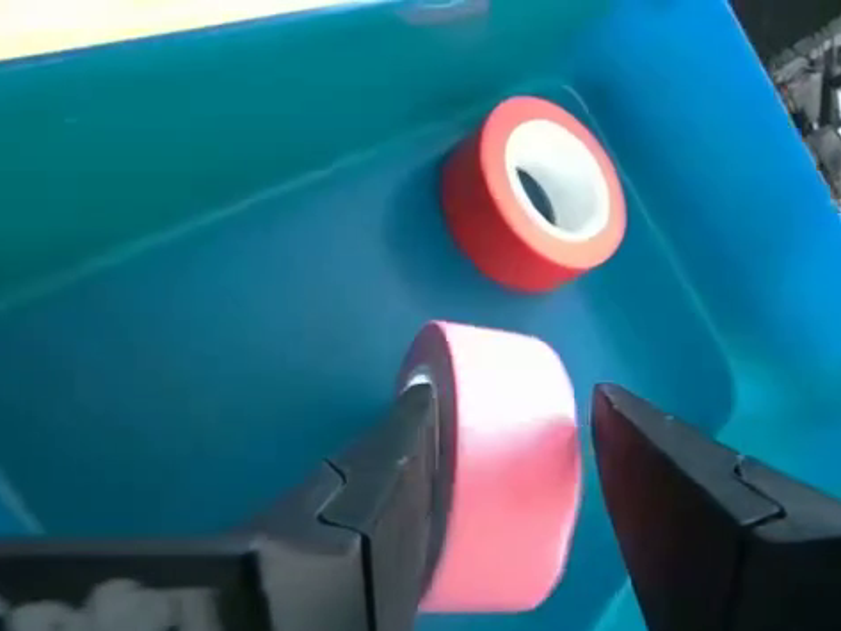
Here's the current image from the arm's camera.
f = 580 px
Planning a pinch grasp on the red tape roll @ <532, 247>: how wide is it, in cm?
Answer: 5.9 centimeters
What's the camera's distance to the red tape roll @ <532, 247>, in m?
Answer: 0.180 meters
